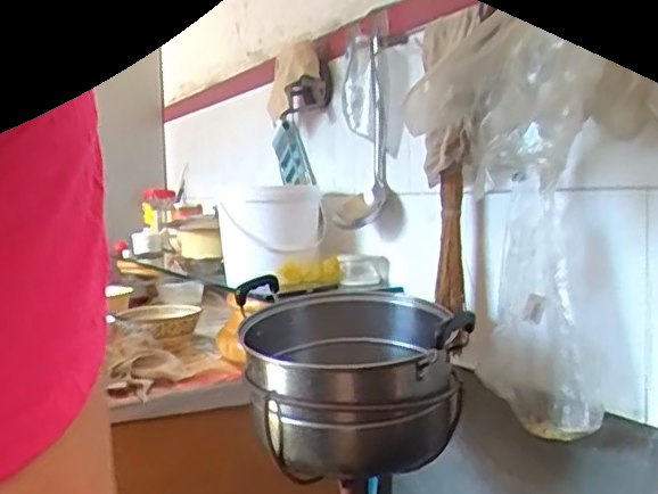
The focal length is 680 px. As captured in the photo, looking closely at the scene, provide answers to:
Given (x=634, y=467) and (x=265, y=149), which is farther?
(x=265, y=149)

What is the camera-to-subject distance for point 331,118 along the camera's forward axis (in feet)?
5.11

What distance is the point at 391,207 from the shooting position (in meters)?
1.37

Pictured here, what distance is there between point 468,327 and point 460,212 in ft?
0.89

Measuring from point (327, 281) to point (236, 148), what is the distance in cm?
76.1

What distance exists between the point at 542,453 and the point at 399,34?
777 millimetres

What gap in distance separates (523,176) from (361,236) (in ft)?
2.01

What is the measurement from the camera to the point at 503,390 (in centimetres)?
99.7

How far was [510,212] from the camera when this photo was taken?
3.024 feet

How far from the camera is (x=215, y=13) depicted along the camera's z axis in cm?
222.6

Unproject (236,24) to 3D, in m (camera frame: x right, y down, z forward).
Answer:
(-0.291, -0.697, 2.118)

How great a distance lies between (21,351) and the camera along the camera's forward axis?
0.21m

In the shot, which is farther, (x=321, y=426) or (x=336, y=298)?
(x=336, y=298)

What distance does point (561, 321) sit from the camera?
88.0 centimetres

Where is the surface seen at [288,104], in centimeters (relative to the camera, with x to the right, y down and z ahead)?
(-9.6, -33.9, 160.4)

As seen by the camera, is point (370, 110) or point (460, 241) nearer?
point (460, 241)

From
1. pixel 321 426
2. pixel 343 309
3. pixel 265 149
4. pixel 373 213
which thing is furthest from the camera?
pixel 265 149

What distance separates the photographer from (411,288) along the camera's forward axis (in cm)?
132.0

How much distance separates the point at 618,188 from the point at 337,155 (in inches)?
29.36

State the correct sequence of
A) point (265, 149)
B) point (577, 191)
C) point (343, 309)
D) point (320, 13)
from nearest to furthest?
point (577, 191)
point (343, 309)
point (320, 13)
point (265, 149)

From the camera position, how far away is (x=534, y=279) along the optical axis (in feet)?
2.98

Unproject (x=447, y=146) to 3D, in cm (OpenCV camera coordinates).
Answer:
(18.5, -15.7, 105.1)

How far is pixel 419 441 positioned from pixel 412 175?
0.54 m
